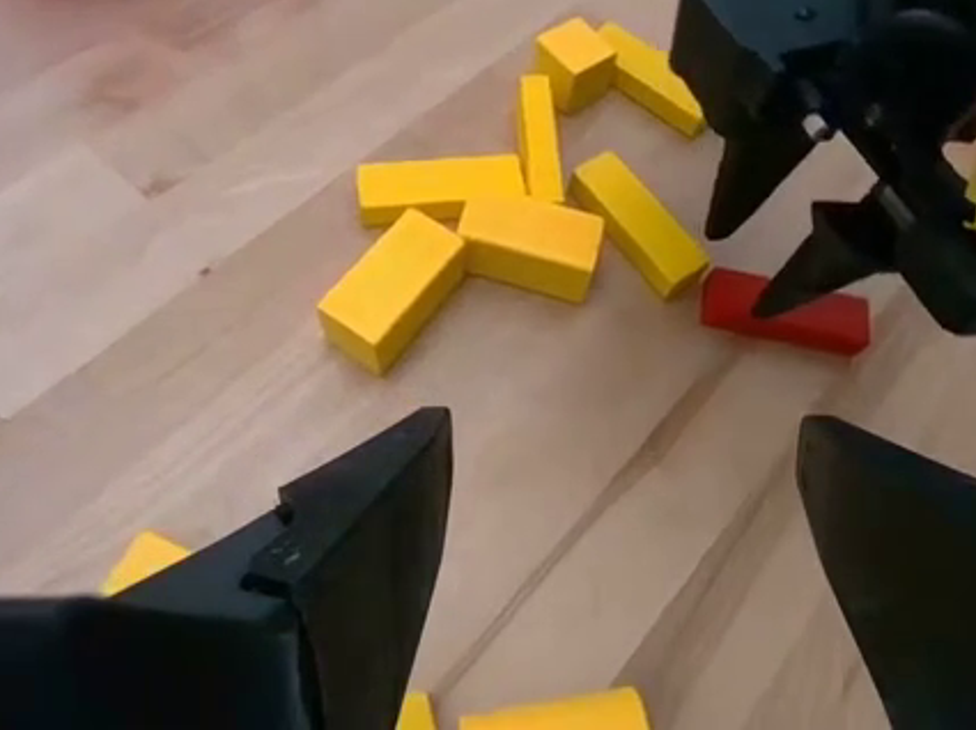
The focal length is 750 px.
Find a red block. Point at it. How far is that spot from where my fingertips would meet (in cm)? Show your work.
Where the fingertips would meet: at (624, 454), depth ≈ 11.0 cm
Red block: at (827, 327), depth ≈ 33.7 cm
Ahead = object depth - fingertip depth = 33.7 - 11.0 = 22.7 cm
Right of the fingertips ≈ 11.3 cm
Down from the fingertips ≈ -1.8 cm
Total distance = √(ahead² + right² + down²) = √(22.7² + 11.3² + (-1.8)²) = 25.4 cm
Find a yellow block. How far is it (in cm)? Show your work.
Position in the image: (377, 306)
Opposite edges: (342, 350), (443, 228)
Apparent span = √((443 - 342)² + (350 - 228)²) = 158 px
Physical span ≈ 6.5 cm
Distance = focal length · physical span / apparent span = 750 · 6.5 / 158 = 30.9 cm
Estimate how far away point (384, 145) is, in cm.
36.3
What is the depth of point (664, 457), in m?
0.313
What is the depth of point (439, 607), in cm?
27.4
